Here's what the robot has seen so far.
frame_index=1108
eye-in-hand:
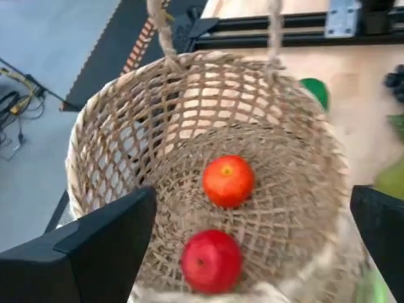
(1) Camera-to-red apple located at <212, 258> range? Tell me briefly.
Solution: Approximately 330 mm.
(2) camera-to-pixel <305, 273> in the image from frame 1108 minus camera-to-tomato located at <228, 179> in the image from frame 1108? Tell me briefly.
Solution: Roughly -190 mm.
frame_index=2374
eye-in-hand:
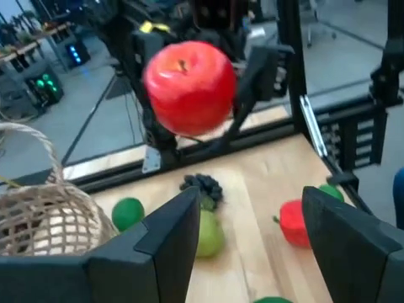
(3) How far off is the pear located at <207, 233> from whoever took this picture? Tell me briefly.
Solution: That's 472 mm.
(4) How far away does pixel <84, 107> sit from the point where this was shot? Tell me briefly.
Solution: The camera is 4190 mm from pixel <84, 107>.
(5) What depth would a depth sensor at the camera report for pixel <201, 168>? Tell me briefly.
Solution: I'd say 721 mm.
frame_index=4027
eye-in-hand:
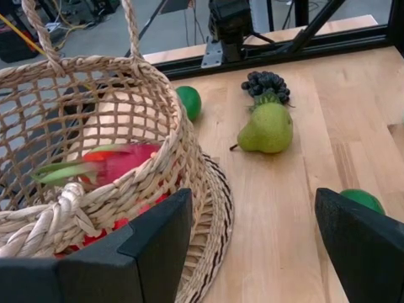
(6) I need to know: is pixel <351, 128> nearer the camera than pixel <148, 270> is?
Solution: No
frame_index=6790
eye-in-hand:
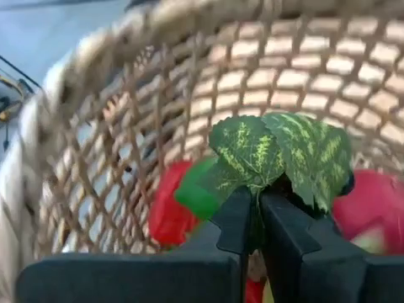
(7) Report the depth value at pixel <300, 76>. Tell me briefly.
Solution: Its depth is about 228 mm.
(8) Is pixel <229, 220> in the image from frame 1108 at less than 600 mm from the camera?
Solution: Yes
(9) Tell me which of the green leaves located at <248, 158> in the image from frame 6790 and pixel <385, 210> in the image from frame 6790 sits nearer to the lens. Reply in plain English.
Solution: The green leaves located at <248, 158> in the image from frame 6790, it seems.
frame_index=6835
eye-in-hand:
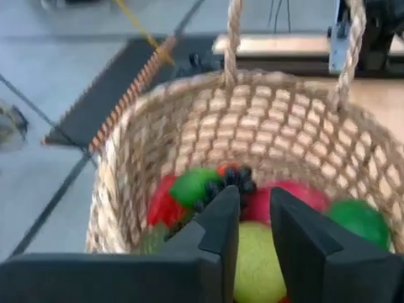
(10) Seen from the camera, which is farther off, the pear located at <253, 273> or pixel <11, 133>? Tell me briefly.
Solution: It's pixel <11, 133>.
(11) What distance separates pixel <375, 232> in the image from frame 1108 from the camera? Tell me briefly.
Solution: About 85 mm.
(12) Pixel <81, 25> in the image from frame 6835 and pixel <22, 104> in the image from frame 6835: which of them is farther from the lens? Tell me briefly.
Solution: Pixel <81, 25> in the image from frame 6835 is further away.
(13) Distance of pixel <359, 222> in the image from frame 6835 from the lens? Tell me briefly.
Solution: 242 mm.
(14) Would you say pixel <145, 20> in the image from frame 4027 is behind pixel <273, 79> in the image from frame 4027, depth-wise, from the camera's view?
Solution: Yes
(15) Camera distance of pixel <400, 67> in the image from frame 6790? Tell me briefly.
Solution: Roughly 179 mm from the viewpoint.
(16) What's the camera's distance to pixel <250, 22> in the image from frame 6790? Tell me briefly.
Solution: Maybe 167 mm.
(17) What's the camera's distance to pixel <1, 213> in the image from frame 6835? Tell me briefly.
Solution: It's about 1773 mm away.
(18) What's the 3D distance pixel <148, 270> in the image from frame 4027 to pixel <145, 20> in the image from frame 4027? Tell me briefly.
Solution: Close to 4284 mm.
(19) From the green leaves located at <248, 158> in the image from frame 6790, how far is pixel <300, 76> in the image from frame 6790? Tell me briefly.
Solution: The distance is about 162 mm.
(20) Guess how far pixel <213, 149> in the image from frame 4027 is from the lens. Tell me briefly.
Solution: 494 mm, roughly.
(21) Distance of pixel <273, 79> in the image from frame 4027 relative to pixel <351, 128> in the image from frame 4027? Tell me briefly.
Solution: Roughly 168 mm.
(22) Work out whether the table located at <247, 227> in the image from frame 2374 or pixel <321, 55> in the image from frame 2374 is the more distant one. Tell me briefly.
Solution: That would be pixel <321, 55> in the image from frame 2374.
